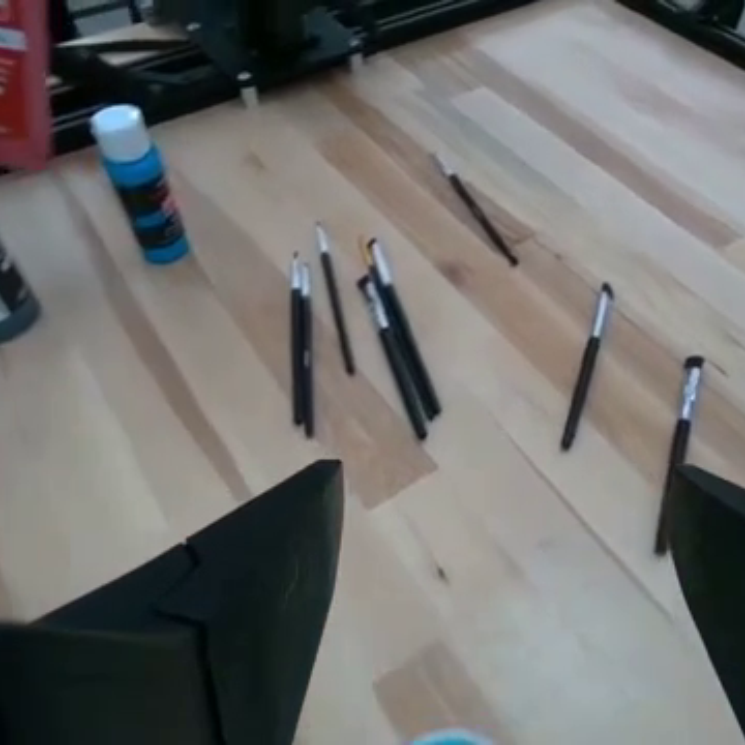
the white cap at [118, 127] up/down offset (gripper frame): 54 mm up
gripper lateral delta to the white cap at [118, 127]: 199 mm to the left
